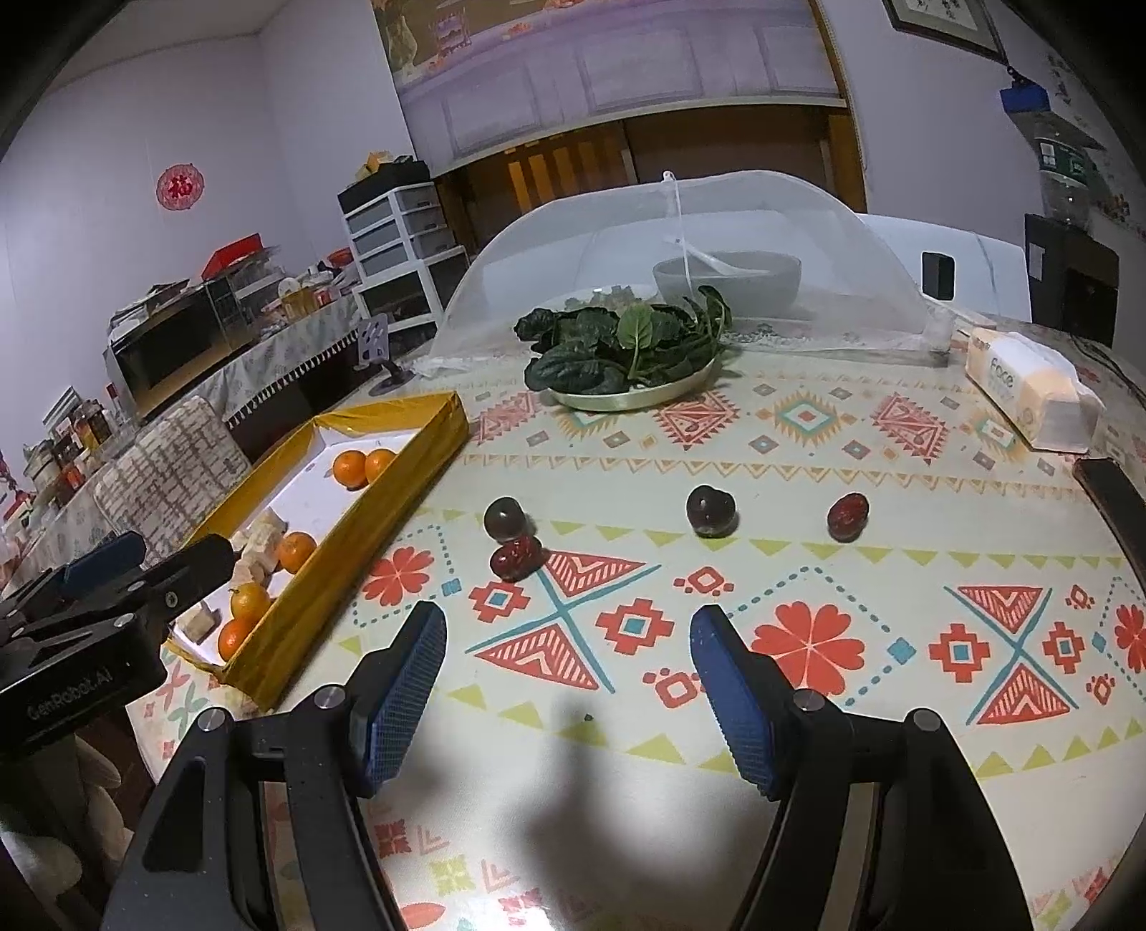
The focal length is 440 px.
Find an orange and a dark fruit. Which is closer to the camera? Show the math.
Orange: pixel (296, 548), depth ≈ 28.3 cm
Dark fruit: pixel (710, 508), depth ≈ 22.9 cm
Compare the depths: 22.9 < 28.3
Closer: dark fruit
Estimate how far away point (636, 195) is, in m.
0.495
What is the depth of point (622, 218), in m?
0.523
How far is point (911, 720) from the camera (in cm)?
6.2
